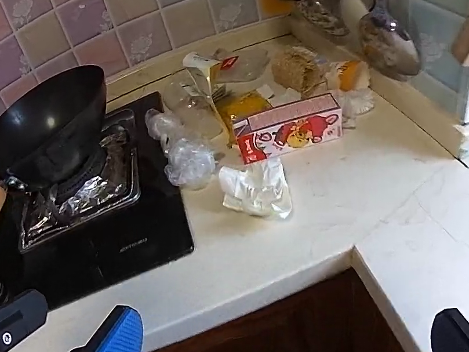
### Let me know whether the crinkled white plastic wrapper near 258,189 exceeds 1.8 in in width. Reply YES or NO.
YES

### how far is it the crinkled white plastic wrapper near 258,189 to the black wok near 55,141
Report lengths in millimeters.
244

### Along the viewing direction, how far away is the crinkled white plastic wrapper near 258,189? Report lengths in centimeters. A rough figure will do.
39

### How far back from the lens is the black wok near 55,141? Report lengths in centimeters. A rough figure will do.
35

